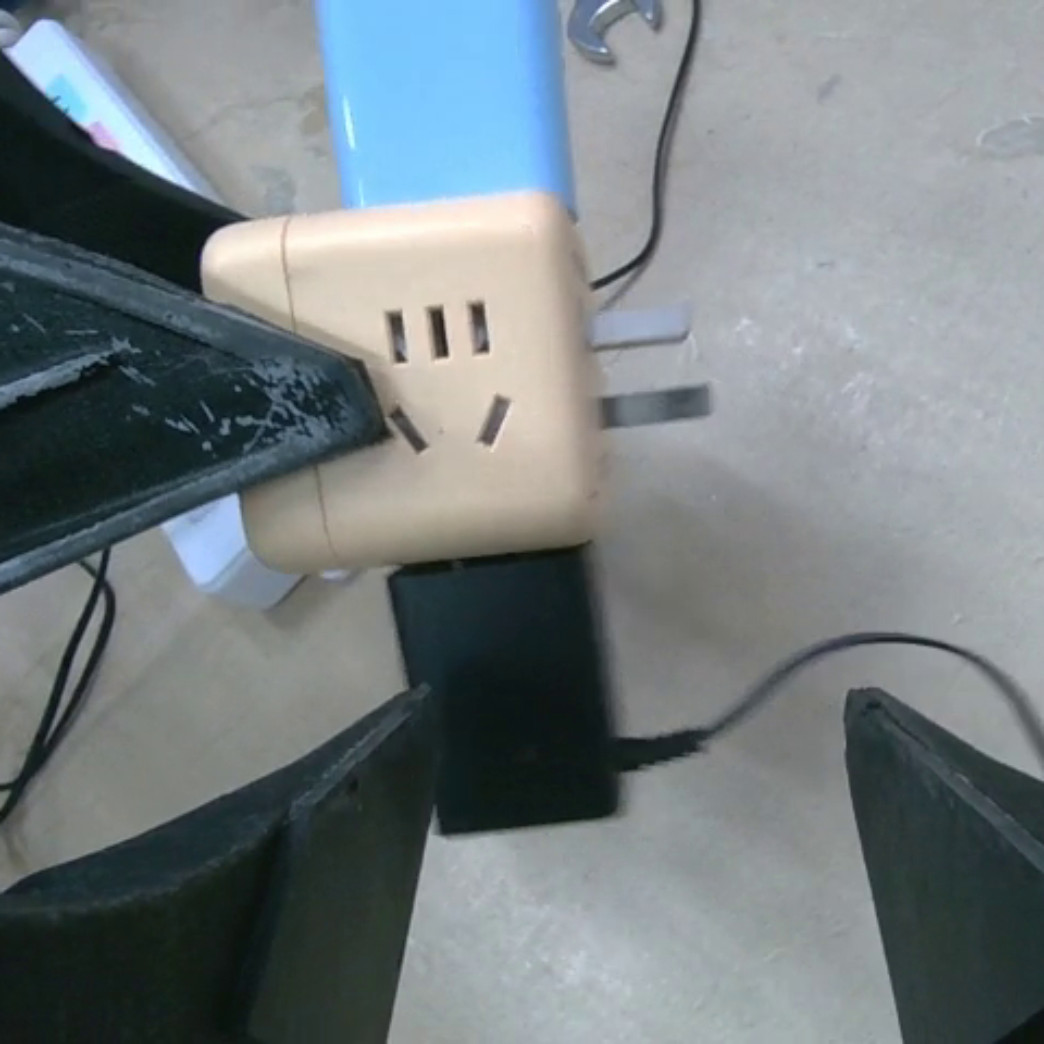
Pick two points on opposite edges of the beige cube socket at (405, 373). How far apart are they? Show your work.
Actual span ≈ 5.3 cm
Edges: (388, 208), (425, 560)
Span in the image = sqrt((425 - 388)^2 + (560 - 208)^2) = 354 px
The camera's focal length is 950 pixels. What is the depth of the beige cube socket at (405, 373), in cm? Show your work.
Distance = focal length * actual span / span in the image = 950 * 5.3 / 354 = 14.2 cm
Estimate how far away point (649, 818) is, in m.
0.25
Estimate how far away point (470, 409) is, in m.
0.14
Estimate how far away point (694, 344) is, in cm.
28.3
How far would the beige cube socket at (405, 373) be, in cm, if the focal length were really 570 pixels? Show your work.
Distance = focal length * actual span / span in the image = 570 * 5.3 / 354 = 8.5 cm
